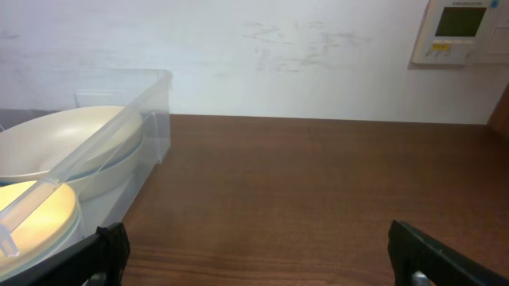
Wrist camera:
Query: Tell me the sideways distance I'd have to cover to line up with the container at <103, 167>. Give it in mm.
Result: Left: 173mm.
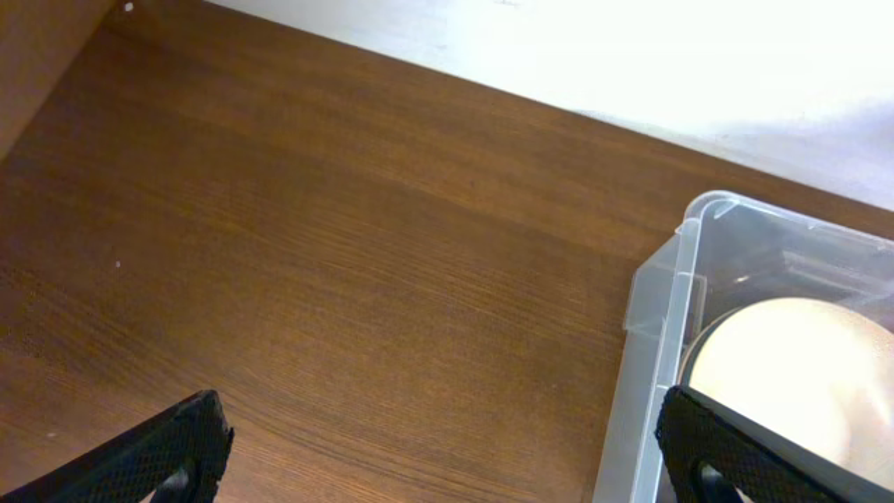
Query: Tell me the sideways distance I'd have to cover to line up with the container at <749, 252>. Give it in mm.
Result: Right: 253mm.
